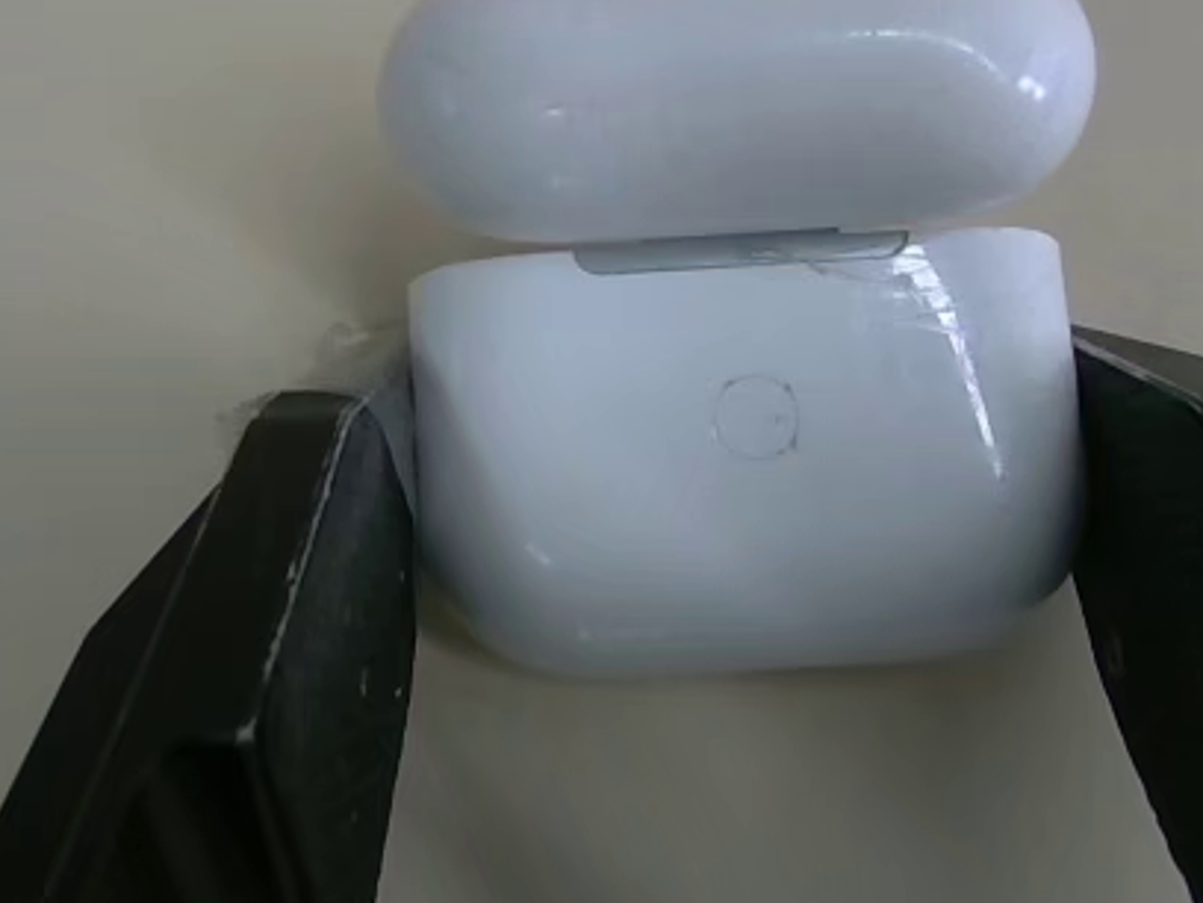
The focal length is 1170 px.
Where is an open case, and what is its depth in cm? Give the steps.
Pixel: (738, 429)
Opposite edges: (411, 327), (1065, 288)
Span in pixels = √((1065 - 411)² + (327 - 288)²) = 655 px
True span ≈ 5.0 cm
Distance from the camera = focal length · true span / span in pixels = 1170 · 5.0 / 655 = 8.9 cm
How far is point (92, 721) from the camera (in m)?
0.061
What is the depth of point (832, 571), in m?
0.083
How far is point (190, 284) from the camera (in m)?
0.112
